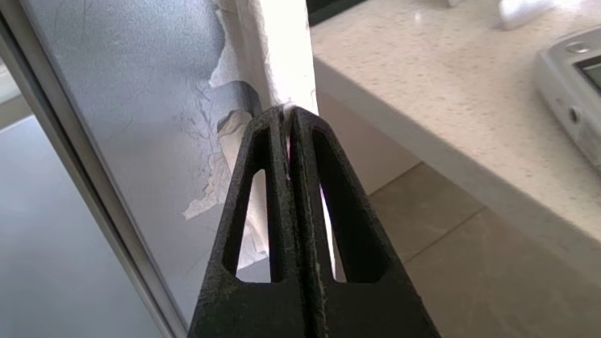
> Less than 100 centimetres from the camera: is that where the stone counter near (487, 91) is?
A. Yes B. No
A
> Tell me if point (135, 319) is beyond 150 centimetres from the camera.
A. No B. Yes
A
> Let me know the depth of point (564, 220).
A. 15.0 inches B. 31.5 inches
A
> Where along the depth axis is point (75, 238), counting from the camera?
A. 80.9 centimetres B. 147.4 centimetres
A
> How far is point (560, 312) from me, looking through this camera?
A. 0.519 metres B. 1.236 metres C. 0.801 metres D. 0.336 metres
B
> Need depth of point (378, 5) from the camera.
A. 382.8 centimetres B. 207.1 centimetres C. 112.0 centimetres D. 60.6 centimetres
D
